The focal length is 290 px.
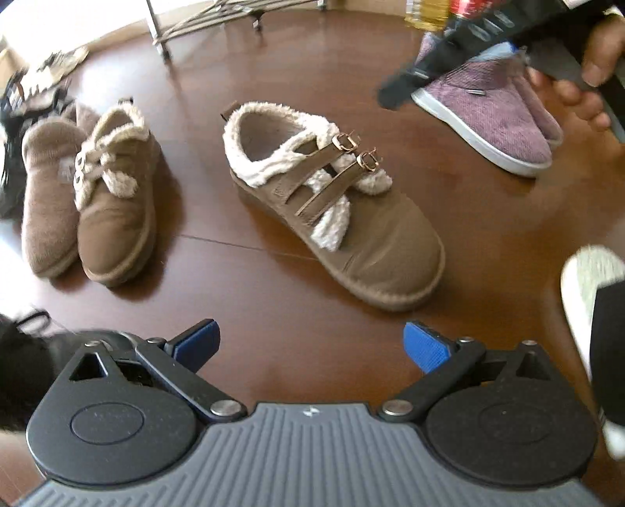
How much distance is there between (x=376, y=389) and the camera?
22.3 cm

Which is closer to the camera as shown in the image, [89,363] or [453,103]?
[89,363]

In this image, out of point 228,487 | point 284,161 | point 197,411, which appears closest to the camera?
point 228,487

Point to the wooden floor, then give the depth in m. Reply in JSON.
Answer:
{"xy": [274, 78], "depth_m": 0.445}

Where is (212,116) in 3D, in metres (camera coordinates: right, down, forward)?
(-0.162, -0.230, 0.407)

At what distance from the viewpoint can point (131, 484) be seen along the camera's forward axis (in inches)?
1.41

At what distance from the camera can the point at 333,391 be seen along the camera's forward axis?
0.22 meters

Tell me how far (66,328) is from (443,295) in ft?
1.36

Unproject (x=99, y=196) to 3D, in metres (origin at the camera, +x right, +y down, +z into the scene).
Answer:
(-0.219, -0.068, 0.239)

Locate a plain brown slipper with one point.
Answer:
(47, 199)

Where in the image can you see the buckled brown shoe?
(332, 203)

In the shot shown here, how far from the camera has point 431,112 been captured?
0.36 metres

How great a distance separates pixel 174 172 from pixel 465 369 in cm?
38.6

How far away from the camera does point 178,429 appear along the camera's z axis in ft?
0.17

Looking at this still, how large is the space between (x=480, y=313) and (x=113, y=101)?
31.23 inches

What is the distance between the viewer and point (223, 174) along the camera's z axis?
0.34 metres

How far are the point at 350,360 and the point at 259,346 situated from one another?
0.08m

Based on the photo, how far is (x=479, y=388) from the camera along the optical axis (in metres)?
0.07

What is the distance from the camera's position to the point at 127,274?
0.26 m

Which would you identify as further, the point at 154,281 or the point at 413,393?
the point at 154,281
